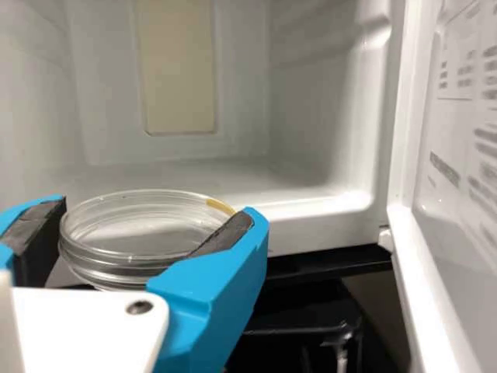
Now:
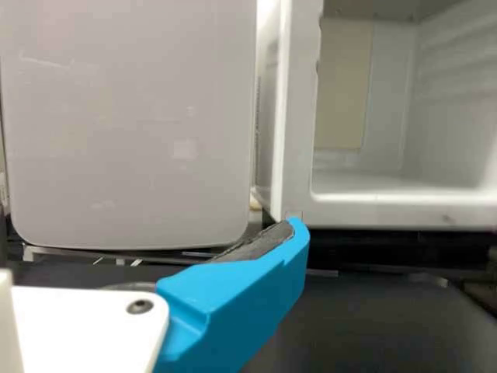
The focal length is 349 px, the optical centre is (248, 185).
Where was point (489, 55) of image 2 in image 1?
out of view
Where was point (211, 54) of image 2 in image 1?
out of view
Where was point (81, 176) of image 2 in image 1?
out of view
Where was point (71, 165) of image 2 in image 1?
out of view
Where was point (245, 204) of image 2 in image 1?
out of view
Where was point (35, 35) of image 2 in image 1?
out of view
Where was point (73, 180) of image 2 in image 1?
out of view
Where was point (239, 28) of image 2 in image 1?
out of view
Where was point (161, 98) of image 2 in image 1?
out of view
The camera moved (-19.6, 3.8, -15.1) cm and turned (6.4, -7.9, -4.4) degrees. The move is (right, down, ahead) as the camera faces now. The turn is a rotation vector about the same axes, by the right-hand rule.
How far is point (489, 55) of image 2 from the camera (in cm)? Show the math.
Match in image 1: out of view, so can't triangulate
Depth ~ 47.7 cm
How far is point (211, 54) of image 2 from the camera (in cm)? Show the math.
Match in image 1: out of view, so can't triangulate
Depth ~ 37.9 cm
